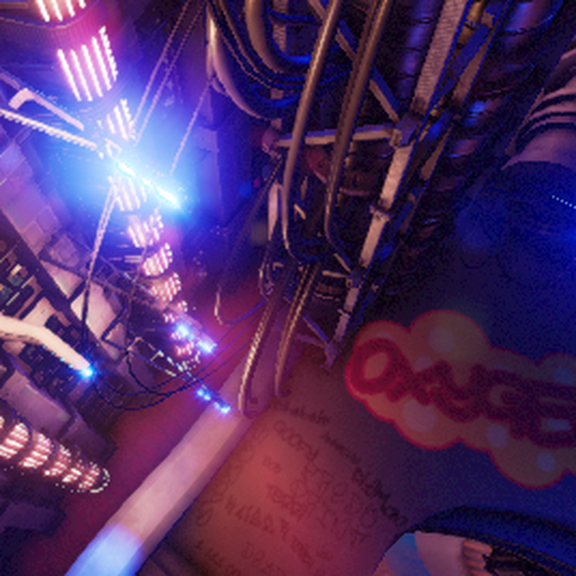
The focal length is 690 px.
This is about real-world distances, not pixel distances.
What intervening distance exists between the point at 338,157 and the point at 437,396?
1437cm

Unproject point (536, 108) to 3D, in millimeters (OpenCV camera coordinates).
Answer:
(6994, -5442, 21439)

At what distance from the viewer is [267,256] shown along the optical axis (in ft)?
42.3

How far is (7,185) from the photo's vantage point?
28.4ft

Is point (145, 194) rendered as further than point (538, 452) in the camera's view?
No

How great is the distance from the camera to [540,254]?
74.6 feet

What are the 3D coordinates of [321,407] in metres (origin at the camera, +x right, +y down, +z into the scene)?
(0.69, 3.17, 20.89)

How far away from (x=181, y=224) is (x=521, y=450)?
10794mm

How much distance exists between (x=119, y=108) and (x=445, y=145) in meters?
6.12

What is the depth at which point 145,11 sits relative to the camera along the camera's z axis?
10.3 metres

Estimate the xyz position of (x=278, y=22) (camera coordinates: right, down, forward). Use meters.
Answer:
(-0.13, -3.06, 7.65)

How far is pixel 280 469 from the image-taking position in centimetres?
2028

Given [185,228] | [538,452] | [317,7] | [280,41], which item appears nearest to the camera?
[317,7]

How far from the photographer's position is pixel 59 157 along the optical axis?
1027 centimetres

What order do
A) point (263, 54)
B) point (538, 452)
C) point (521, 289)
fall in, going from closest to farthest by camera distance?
point (263, 54), point (538, 452), point (521, 289)

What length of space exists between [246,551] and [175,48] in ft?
44.3

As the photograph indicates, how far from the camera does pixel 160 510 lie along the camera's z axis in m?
16.8

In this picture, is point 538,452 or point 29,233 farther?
point 538,452

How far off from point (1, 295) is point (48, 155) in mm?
3216

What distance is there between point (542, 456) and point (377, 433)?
4160 mm

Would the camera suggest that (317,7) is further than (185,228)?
No

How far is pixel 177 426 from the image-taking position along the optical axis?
73.7ft

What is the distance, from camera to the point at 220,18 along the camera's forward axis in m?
4.62
